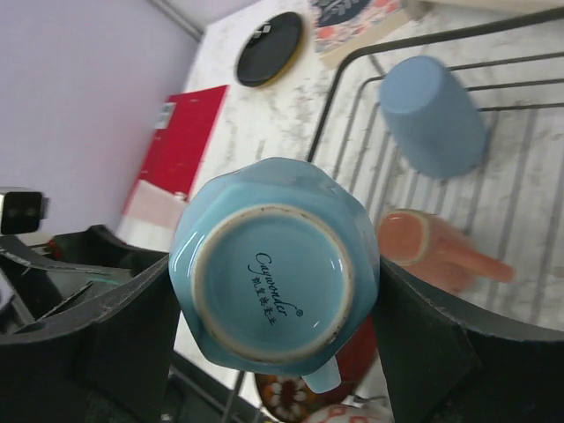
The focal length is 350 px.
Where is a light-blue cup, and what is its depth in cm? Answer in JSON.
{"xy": [275, 263], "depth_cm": 10.1}
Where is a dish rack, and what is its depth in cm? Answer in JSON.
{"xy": [506, 204], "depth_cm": 31.4}
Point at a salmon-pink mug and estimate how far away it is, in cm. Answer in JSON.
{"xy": [416, 240], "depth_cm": 24.4}
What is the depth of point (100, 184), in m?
0.77
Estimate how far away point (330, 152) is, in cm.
47.0
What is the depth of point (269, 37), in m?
0.63
